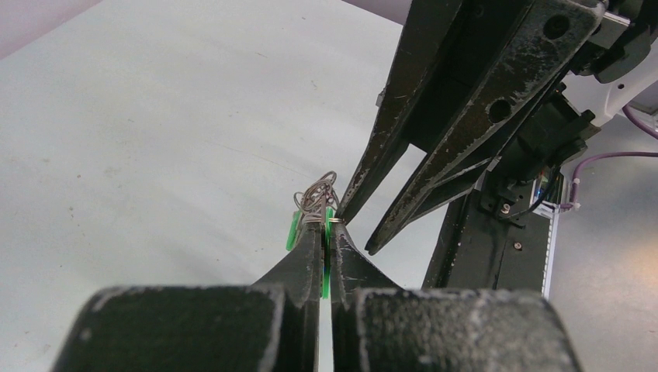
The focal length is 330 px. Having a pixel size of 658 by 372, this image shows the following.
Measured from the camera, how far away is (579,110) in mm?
390

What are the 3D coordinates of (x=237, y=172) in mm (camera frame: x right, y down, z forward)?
(-130, -19, 462)

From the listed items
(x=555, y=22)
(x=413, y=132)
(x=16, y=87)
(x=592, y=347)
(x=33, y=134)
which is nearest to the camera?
(x=555, y=22)

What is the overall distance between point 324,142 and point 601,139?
50.1 centimetres

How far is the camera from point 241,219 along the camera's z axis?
427 millimetres

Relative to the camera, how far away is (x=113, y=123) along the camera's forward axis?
0.476 m

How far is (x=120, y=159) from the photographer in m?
0.448

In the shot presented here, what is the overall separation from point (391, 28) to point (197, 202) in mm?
520

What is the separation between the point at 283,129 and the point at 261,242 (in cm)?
18.6

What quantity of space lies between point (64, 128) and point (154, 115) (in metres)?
0.118

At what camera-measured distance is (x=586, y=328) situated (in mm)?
412

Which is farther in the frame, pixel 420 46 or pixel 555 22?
pixel 420 46

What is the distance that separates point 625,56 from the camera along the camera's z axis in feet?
0.718

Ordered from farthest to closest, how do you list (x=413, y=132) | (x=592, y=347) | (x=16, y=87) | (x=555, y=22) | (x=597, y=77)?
(x=16, y=87), (x=592, y=347), (x=597, y=77), (x=413, y=132), (x=555, y=22)

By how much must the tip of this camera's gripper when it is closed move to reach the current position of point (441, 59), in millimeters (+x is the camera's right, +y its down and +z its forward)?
(49, -74, -6)

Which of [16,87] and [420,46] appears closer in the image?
[420,46]

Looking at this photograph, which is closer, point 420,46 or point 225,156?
point 420,46

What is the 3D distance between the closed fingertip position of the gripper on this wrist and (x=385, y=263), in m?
0.296

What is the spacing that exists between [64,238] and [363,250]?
0.356 meters

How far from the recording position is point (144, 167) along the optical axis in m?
0.446

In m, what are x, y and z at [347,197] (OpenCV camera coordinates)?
(0.007, 0.005, 0.151)

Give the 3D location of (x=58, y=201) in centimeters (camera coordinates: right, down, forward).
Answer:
(-33.7, 1.8, 40.8)

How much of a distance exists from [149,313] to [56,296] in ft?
1.435

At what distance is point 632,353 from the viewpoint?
405 millimetres

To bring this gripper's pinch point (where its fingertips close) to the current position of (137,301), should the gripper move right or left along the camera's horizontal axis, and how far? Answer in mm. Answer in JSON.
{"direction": "left", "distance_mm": 18}

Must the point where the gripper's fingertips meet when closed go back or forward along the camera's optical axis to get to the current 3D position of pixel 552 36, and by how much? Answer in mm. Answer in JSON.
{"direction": "back", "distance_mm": 33}

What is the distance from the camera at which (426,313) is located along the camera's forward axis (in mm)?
33
